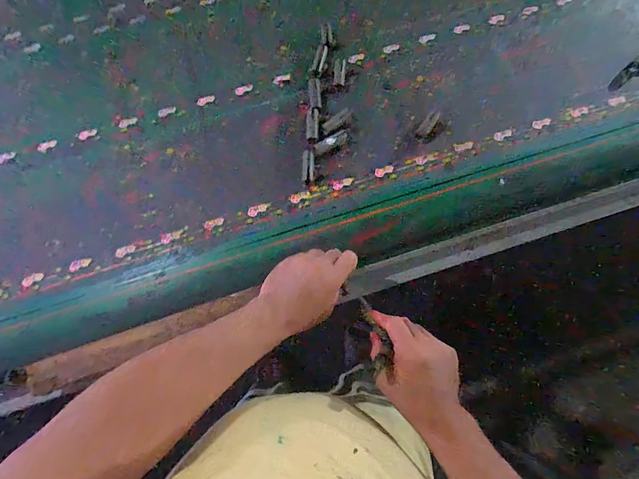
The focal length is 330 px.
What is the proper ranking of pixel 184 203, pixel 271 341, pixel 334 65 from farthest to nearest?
pixel 334 65 > pixel 184 203 > pixel 271 341

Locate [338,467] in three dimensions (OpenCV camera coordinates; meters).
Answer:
(0.016, 0.199, 0.289)

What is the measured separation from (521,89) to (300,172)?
456mm

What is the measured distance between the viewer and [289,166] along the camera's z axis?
572 millimetres

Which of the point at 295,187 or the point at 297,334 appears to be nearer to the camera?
the point at 297,334

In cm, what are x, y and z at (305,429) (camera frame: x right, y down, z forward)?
(-1.4, 19.0, 33.1)

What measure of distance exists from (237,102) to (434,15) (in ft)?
1.425

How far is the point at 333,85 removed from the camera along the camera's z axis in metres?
0.622

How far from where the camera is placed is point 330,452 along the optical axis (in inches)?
11.99

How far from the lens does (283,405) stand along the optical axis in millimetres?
377

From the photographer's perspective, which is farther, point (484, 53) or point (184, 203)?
point (484, 53)

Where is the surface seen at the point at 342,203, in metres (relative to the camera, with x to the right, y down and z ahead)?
(0.040, -0.061, 0.570)

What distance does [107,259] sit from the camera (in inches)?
21.64

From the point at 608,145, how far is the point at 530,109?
140 millimetres

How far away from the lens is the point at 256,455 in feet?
0.985

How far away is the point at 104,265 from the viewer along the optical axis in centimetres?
54.8

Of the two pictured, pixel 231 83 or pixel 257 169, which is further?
pixel 231 83

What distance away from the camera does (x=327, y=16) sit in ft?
2.144

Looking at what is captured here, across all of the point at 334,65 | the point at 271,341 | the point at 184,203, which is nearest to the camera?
the point at 271,341

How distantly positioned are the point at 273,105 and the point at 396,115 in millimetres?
232

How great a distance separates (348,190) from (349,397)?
12.85 inches

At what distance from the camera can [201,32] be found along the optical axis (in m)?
0.607

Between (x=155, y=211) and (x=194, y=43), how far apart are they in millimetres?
318
